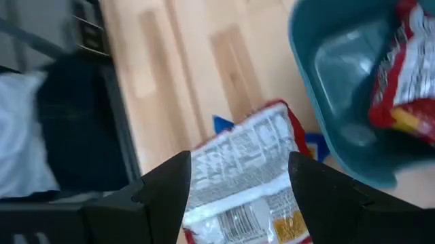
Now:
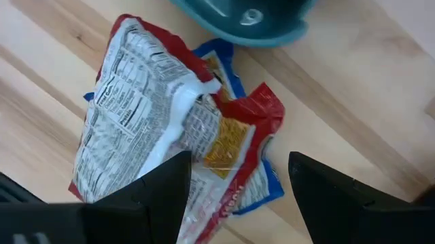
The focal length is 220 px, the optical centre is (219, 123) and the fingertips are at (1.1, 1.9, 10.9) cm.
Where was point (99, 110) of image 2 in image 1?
[229, 142]
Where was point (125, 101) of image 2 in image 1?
[250, 149]
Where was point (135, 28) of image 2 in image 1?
[284, 113]
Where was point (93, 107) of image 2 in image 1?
[226, 136]
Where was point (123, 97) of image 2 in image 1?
[250, 145]
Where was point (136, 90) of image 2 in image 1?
[261, 148]
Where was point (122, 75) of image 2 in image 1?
[257, 133]
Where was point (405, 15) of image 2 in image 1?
out of view
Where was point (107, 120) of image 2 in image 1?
[231, 151]
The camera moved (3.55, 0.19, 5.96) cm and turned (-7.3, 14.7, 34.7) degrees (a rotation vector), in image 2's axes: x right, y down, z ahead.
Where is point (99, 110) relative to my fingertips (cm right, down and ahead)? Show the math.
In image 1: (229, 142)
Lens distortion: small
Without the rotation = (229, 142) rotated by (7.3, -14.7, -34.7) degrees = (176, 123)
Parallax in x = 176 - 99 = 77 px
Pixels from centre = 176 - 219 = -43 px
Depth = (focal length * move right - pixels from centre * move ahead) / parallax = (220 * 3.55 - (-43) * 5.96) / 77 = (781 - (-256.28)) / 77 = 1037.28 / 77 = 13.5 cm
Right of the camera = (x - centre x) * depth / focal length = (99 - 219) * 13.5 / 220 = -7.4 cm
Down from the camera = (y - centre y) * depth / focal length = (110 - 123) * 13.5 / 220 = -0.8 cm
Offset = (right, down, depth) - fingertips = (-7.4, -0.8, 13.5) - (1.1, 1.9, 10.9) = (-8.5, -2.7, 2.6) cm
Is that point where the fingertips would close? no
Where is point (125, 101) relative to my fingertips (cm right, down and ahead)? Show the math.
In image 1: (250, 149)
Lens distortion: small
Without the rotation = (250, 149) rotated by (7.3, -14.7, -34.7) degrees = (197, 117)
Parallax in x = 197 - 125 = 72 px
Pixels from centre = 197 - 219 = -22 px
Depth = (focal length * move right - pixels from centre * move ahead) / parallax = (220 * 3.55 - (-22) * 5.96) / 72 = (781 - (-131.12)) / 72 = 912.12 / 72 = 12.7 cm
Right of the camera = (x - centre x) * depth / focal length = (125 - 219) * 12.7 / 220 = -5.4 cm
Down from the camera = (y - centre y) * depth / focal length = (101 - 123) * 12.7 / 220 = -1.3 cm
Offset = (right, down, depth) - fingertips = (-5.4, -1.3, 12.7) - (1.1, 1.9, 10.9) = (-6.5, -3.2, 1.8) cm
Is that point where the fingertips would close? no
